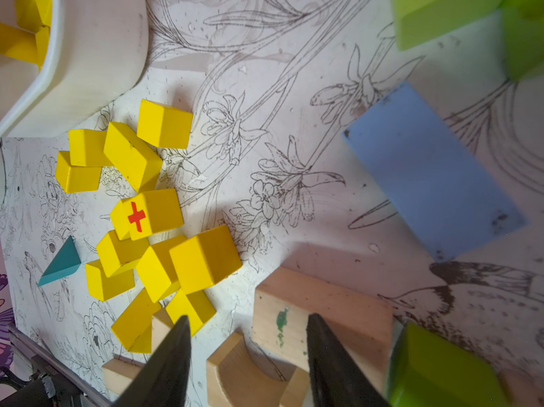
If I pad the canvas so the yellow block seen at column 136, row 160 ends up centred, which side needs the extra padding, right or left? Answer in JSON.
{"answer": "left"}
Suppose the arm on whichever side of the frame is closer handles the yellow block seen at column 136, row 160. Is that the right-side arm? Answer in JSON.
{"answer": "no"}
